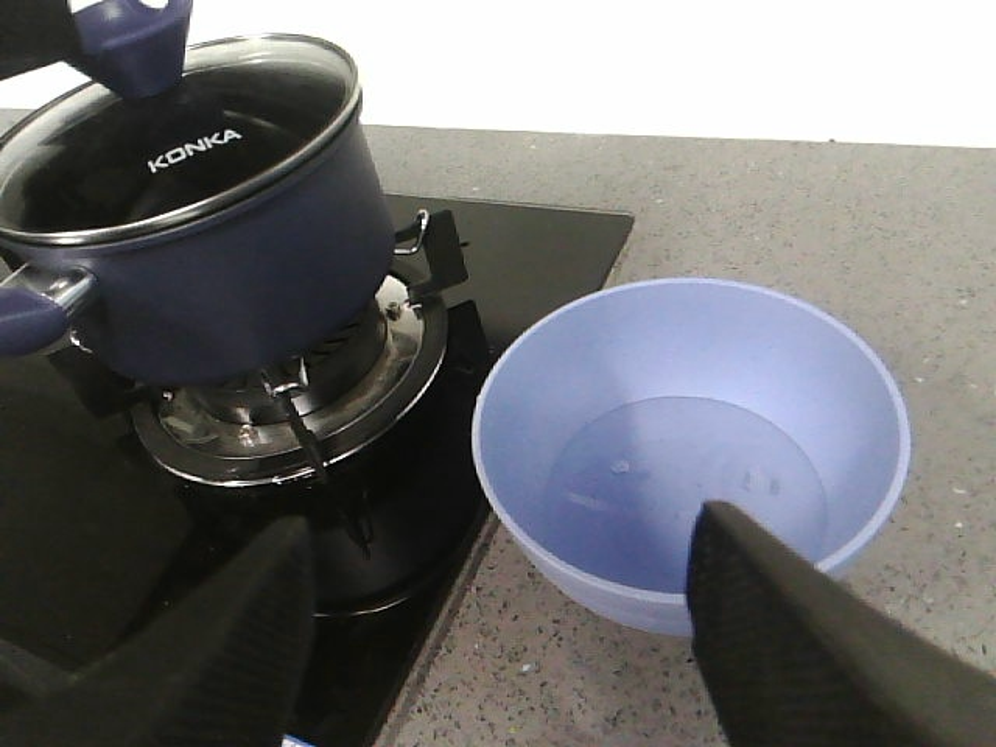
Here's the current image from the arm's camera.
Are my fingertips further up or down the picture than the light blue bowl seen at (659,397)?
In the picture, the fingertips appear further down.
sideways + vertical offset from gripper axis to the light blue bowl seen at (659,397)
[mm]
The gripper should go 73 mm right and 68 mm down.
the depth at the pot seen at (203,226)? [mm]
Approximately 274 mm.
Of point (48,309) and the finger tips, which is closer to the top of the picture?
Point (48,309) is nearer the top of the picture than the finger tips.
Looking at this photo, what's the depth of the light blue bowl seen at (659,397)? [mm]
Its depth is about 348 mm.
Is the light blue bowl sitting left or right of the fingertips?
That's right.
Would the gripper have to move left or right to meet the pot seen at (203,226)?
Left.
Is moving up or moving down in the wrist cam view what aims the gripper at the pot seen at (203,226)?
Move the hand up.
